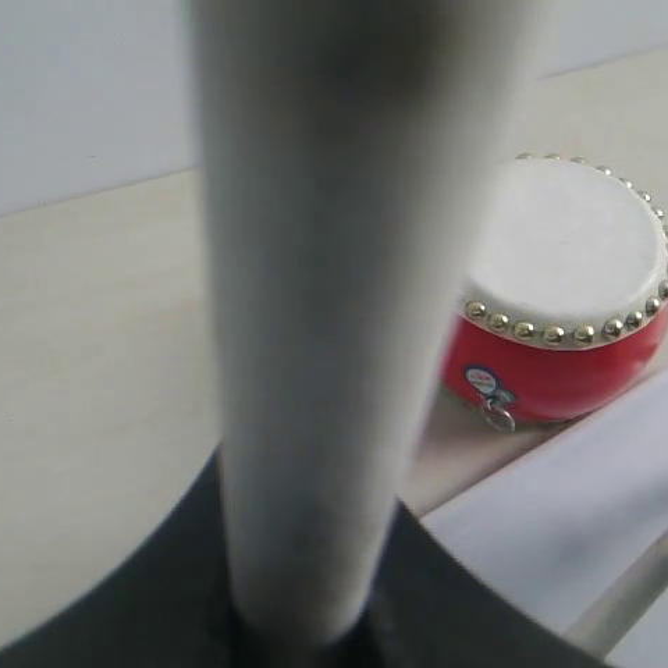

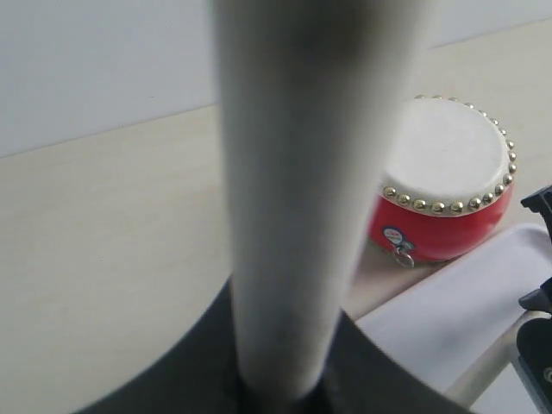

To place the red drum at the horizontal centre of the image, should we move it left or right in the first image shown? left
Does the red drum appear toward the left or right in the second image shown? right
